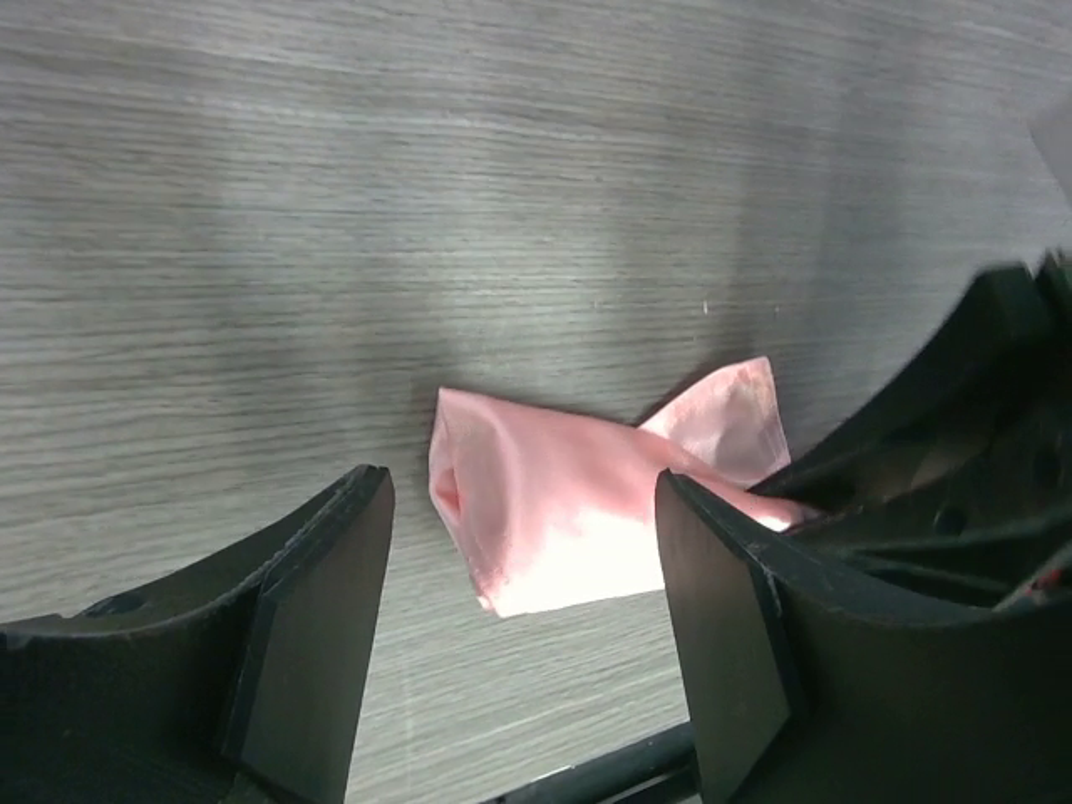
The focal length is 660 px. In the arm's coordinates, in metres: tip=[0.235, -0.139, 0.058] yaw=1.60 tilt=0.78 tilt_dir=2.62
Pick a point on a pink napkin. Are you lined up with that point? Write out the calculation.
Pink napkin: pixel (541, 493)
Where the gripper would land if it went straight down: (467, 448)
Gap right in the picture ≈ 0.017 m
Gap up in the picture ≈ -0.011 m
Picture right, in the arm's axes = (cos(yaw), sin(yaw)) = (cos(1.60), sin(1.60)) = (-0.029, 1.000)
Picture up, in the arm's axes = (-sin(yaw), cos(yaw)) = (-1.000, -0.029)
Move = gap right · picture right + gap up · picture up = 0.017 · (-0.029, 1.000) + (-0.011) · (-1.000, -0.029) = (0.011, 0.017) m
New position = tip + move = (0.235, -0.139) + (0.011, 0.017) = (0.246, -0.122) m
Distance to move = √(0.011² + 0.017²) = 0.02025 m
Lined up (within 0.02 m)? 0.02025 ≥ 0.02, so no
